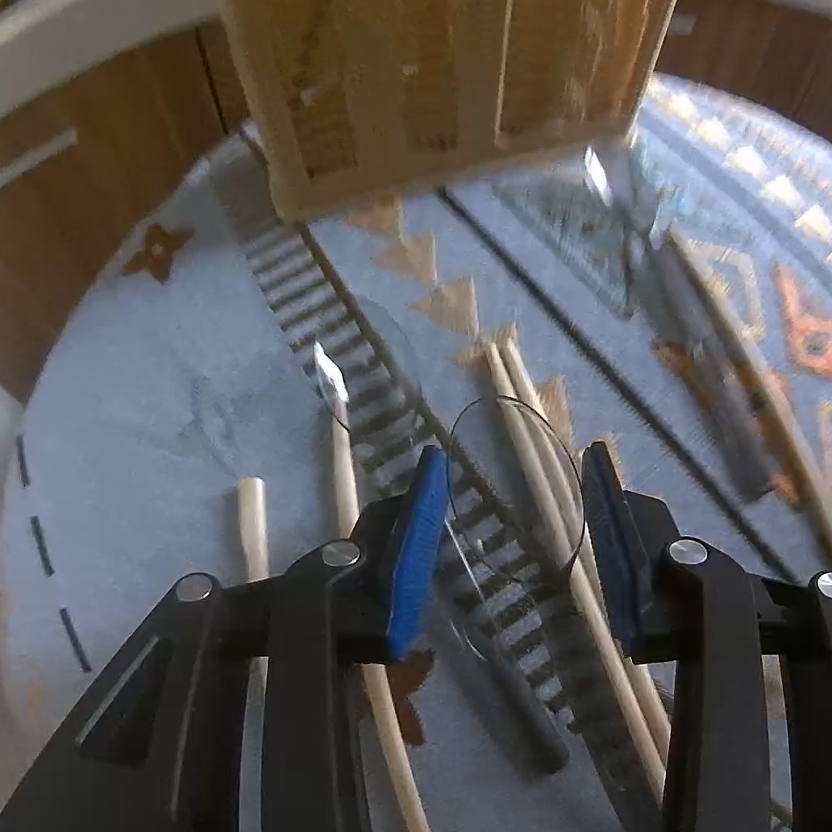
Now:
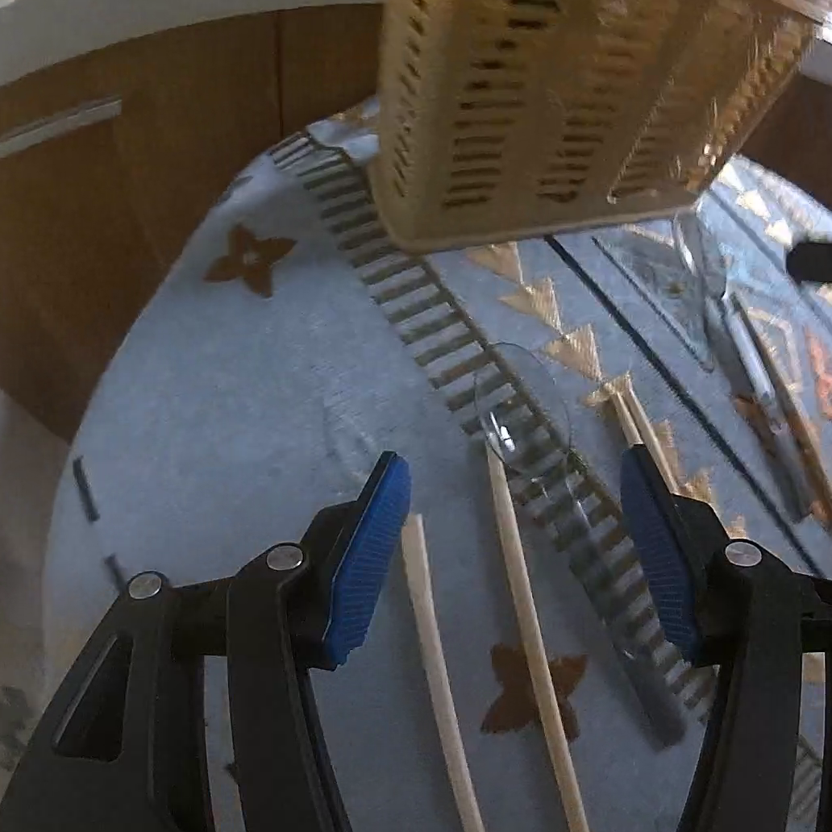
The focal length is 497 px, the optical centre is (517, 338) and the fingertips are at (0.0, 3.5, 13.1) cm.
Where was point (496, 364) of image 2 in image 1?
[357, 323]
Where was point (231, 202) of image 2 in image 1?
[167, 202]
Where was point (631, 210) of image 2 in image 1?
[534, 148]
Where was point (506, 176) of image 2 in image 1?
[363, 132]
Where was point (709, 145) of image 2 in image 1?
[606, 60]
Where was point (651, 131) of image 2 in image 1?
[517, 54]
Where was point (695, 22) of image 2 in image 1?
out of view
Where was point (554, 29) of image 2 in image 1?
out of view
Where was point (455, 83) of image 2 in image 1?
[263, 47]
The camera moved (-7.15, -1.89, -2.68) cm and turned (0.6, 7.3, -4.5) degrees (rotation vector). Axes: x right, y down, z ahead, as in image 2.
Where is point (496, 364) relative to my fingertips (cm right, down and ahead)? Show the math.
Match in image 1: (357, 323)
Lens distortion: small
Corrected for the turn = (357, 323) rotated by (-0.6, -7.3, 4.5) degrees = (285, 312)
Parallax in x = 285 - 496 = -211 px
Pixels from centre = 285 - 517 = -232 px
Depth = (focal length * move right - pixels from centre * move ahead) / parallax = (497 * (-7.15) - (-232) * (-2.68)) / (-211) = (-3553.55 - 621.76) / (-211) = -4175.31 / (-211) = 19.8 cm
Right of the camera = (x - centre x) * depth / focal length = (496 - 517) * 19.8 / 497 = -0.8 cm
Down from the camera = (y - centre y) * depth / focal length = (364 - 338) * 19.8 / 497 = 1.0 cm
Offset = (right, down, depth) - fingertips = (-0.8, 1.0, 19.8) - (0.0, 3.5, 13.1) = (-0.8, -2.5, 6.7) cm
Between the fingers? no
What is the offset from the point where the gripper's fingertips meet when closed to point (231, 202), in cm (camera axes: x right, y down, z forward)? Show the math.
Match in image 1: (167, 202)
Lens distortion: too large to triangulate
Depth by eye ~ 21.8 cm
Right of the camera ~ -14.6 cm
Down from the camera ~ -7.0 cm
Offset = (right, down, depth) - fingertips = (-14.6, -7.0, 21.8) - (0.0, 3.5, 13.1) = (-14.6, -10.5, 8.7) cm
Between the fingers? no
